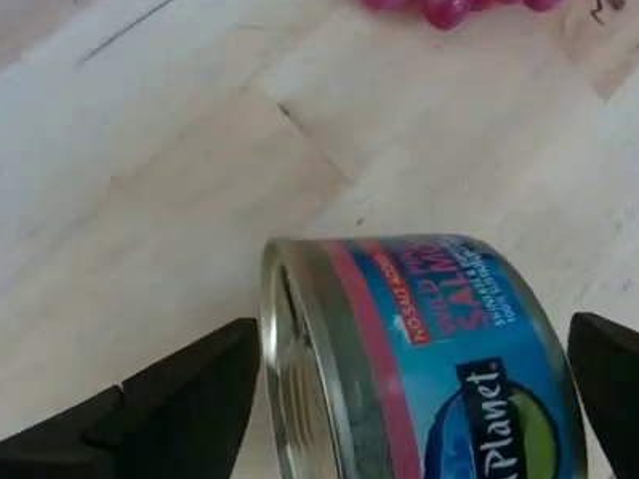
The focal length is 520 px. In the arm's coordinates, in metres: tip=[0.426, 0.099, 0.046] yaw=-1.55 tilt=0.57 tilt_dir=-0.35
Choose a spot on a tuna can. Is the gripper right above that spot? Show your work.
Tuna can: pixel (426, 396)
Where the gripper would land: (427, 342)
Offset right in the image ≈ -0.009 m
Offset up in the image ≈ -0.008 m
Image right, in the arm's axes = (cos(yaw), sin(yaw)) = (cos(-1.55), sin(-1.55)) = (0.021, -1.000)
Image up, in the arm's axes = (-sin(yaw), cos(yaw)) = (1.000, 0.021)
Move = offset right × image right + offset up × image up = -0.009 × (0.021, -1.000) + (-0.008) × (1.000, 0.021) = (-0.008, 0.009) m
Goal = tip + move = (0.426, 0.099) + (-0.008, 0.009) = (0.418, 0.108) m
Length of the move = √((-0.008)² + 0.009²) = 0.012 m
Lined up (within 0.02 m)? 0.012 < 0.02, so yes
